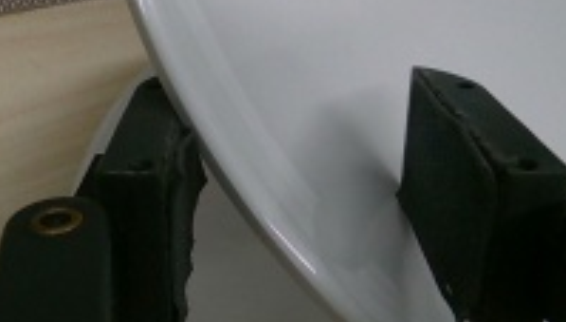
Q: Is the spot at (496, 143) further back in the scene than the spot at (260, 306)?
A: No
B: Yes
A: A
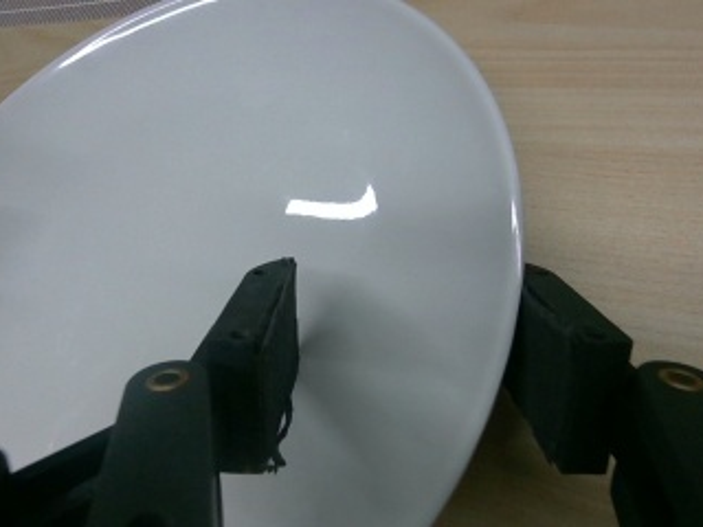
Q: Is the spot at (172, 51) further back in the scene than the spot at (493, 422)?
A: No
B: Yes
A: B
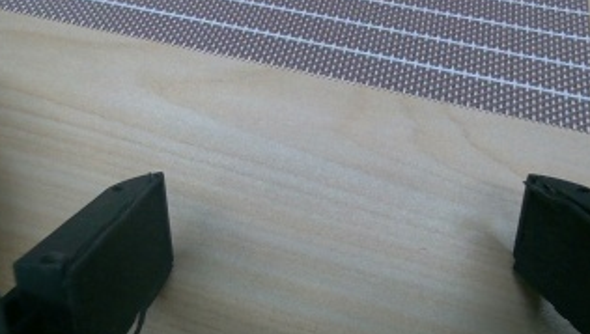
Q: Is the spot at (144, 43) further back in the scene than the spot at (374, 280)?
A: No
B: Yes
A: B
